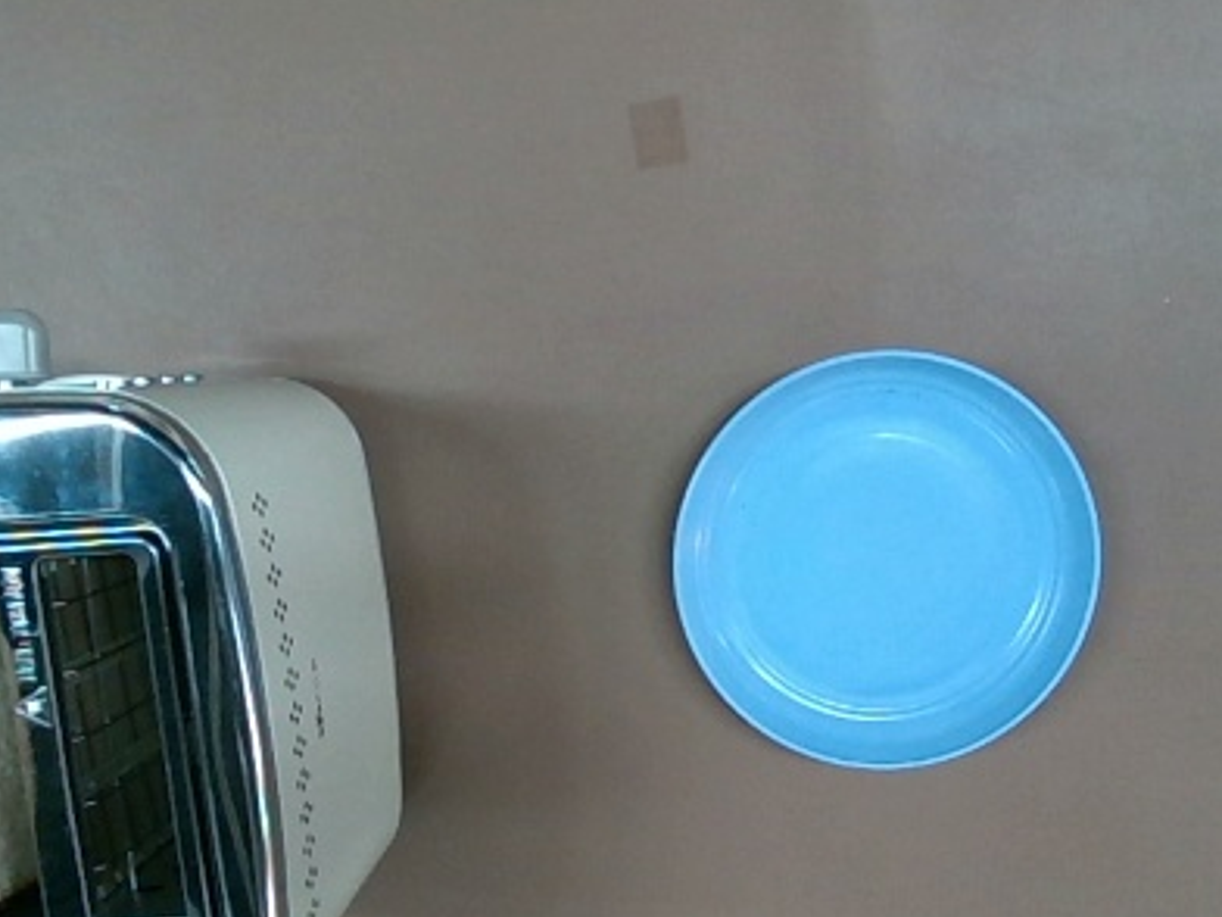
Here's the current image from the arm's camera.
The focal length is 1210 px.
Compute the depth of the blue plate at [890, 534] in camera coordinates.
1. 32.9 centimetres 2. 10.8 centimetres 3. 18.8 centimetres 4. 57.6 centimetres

4.

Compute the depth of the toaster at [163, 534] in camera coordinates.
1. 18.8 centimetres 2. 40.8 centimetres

2.

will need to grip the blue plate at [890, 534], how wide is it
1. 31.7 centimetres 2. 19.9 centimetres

2.

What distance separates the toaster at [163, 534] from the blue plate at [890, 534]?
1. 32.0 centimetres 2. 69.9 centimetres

1.

